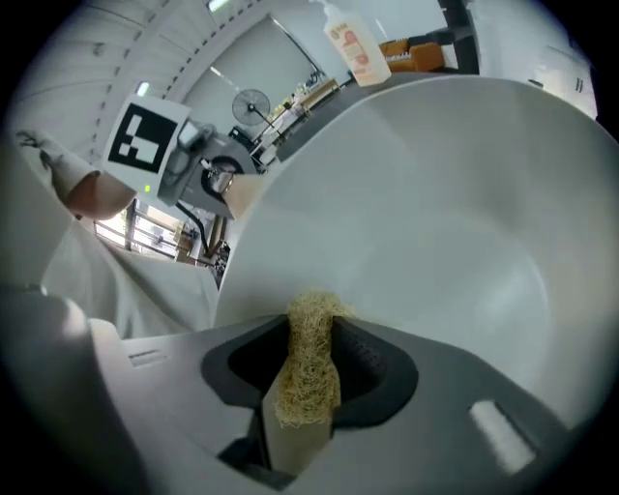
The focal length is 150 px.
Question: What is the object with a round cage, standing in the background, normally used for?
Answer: It is a fan, which is normally used to move air and cool a space.

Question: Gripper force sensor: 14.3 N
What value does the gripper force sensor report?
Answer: 14.3 N

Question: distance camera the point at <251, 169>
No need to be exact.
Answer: 17 centimeters

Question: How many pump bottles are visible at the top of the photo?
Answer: One pump bottle

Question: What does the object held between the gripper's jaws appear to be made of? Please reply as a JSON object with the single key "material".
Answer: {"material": "coarse plant-like fibres"}

